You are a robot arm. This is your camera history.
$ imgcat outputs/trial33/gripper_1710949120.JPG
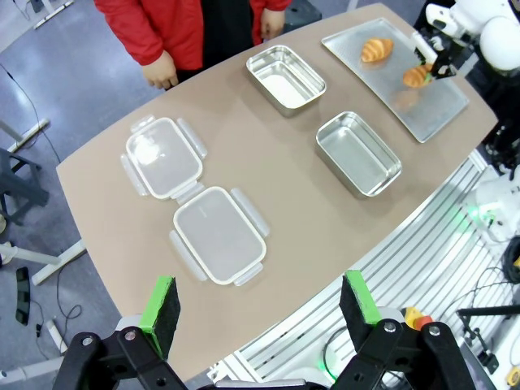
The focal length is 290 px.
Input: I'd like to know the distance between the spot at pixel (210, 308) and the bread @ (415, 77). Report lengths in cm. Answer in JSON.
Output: {"estimate_cm": 73.8}
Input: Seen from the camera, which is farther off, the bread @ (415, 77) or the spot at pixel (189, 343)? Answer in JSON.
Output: {"estimate": "bread @ (415, 77)"}
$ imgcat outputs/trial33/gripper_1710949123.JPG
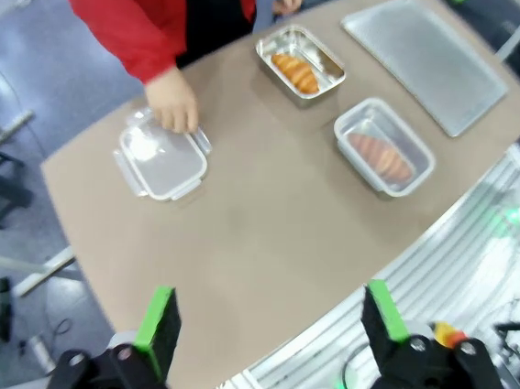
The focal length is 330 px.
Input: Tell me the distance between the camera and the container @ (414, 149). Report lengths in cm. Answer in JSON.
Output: {"estimate_cm": 60.5}
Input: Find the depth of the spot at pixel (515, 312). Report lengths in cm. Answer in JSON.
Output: {"estimate_cm": 66.3}
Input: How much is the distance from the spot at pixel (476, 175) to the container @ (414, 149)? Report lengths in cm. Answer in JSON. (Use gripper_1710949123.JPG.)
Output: {"estimate_cm": 18.9}
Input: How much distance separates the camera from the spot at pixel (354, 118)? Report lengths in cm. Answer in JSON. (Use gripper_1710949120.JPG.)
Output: {"estimate_cm": 63.0}
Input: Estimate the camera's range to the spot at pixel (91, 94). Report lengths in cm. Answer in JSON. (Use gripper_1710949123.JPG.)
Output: {"estimate_cm": 176.5}
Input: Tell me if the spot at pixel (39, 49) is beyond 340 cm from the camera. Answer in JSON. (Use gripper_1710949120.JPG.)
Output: {"estimate": false}
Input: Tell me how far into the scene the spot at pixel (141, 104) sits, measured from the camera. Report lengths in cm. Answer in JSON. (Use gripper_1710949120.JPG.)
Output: {"estimate_cm": 171.8}
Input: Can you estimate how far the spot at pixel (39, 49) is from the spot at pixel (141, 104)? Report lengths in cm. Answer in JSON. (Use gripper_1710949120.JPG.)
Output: {"estimate_cm": 154.8}
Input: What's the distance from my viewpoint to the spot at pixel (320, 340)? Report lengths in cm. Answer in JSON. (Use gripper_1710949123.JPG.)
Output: {"estimate_cm": 65.8}
